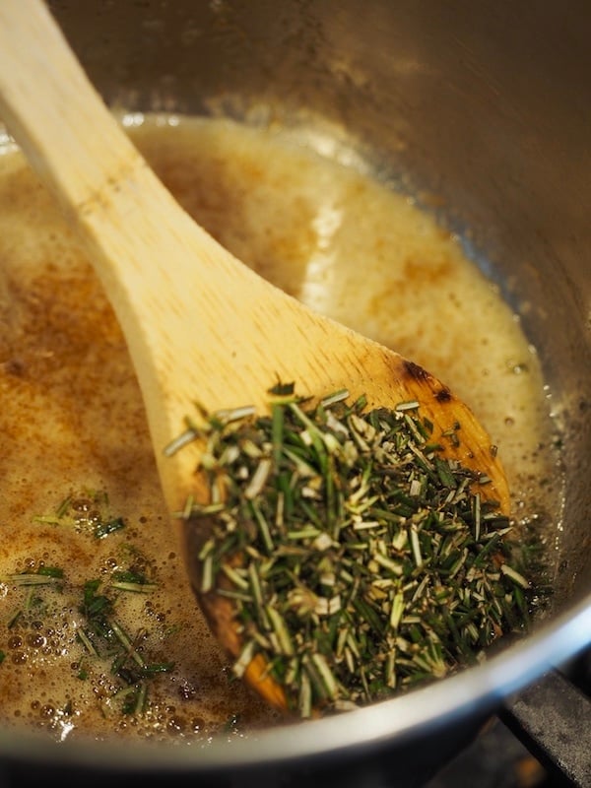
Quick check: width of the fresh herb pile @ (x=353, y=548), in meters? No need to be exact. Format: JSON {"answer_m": 0.06}
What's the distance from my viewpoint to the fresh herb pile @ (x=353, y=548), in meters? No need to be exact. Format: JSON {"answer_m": 0.21}
